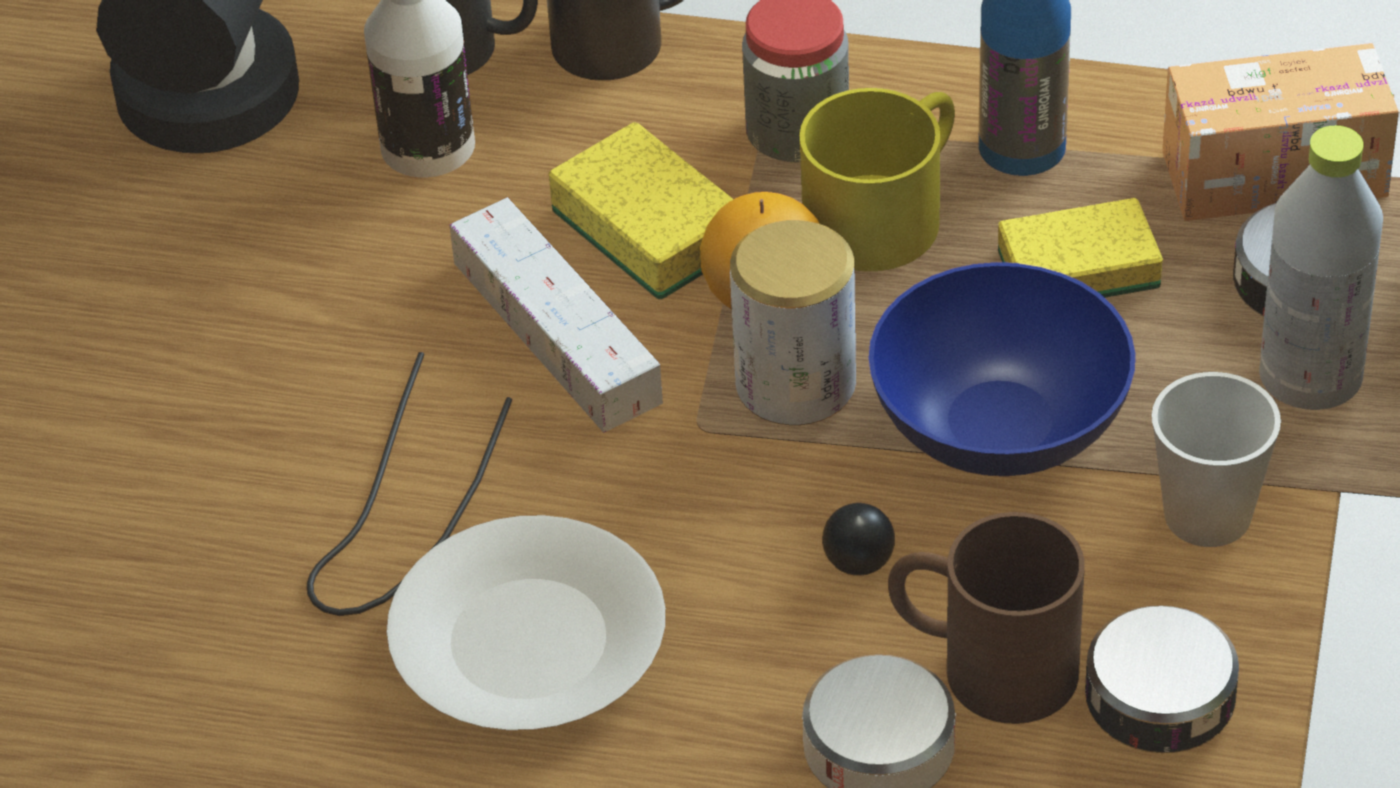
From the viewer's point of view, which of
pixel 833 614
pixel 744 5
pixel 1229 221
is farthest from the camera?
pixel 744 5

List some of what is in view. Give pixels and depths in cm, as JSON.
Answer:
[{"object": "box", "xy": [1270, 124], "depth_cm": 232.0}, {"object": "mug", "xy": [1003, 644], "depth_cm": 204.9}]

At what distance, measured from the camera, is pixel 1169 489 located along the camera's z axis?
2.159 m

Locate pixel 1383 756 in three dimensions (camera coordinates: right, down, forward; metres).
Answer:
(0.553, 0.293, 3.003)

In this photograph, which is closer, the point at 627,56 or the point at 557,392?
the point at 557,392

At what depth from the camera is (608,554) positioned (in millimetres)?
2177

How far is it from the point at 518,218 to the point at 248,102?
21.8 centimetres

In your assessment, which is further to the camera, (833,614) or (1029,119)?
(1029,119)

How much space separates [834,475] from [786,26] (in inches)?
12.37

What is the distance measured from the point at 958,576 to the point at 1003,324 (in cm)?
24.6

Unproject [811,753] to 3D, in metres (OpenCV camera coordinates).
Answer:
(0.062, 0.200, 2.064)

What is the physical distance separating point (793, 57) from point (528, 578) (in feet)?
1.306

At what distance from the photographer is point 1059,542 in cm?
207.8

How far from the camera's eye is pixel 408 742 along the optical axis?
2.108 m

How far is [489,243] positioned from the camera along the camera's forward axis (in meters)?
2.334

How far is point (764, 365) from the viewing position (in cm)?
222.6

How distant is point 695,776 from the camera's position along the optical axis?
2.082 meters

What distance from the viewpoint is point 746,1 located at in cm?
368.0
